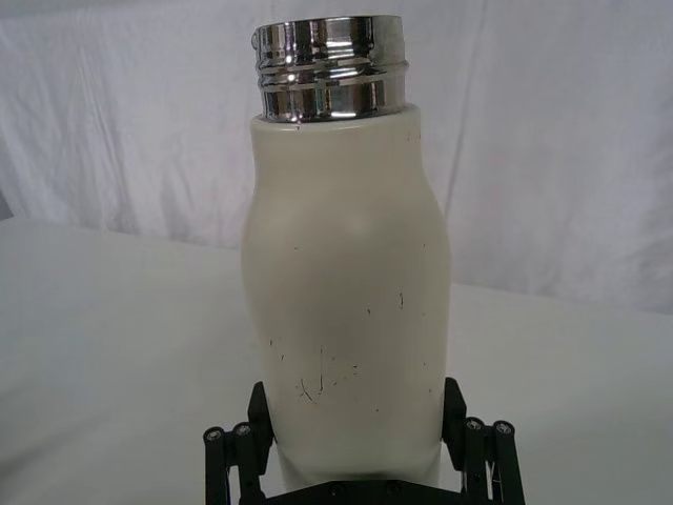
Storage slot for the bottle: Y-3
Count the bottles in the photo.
One
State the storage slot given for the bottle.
Y-3
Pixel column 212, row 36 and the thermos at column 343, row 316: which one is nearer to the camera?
the thermos at column 343, row 316
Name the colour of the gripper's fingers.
Black
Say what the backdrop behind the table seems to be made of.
It seems to be made of fabric.
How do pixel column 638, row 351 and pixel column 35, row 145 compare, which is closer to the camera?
pixel column 638, row 351
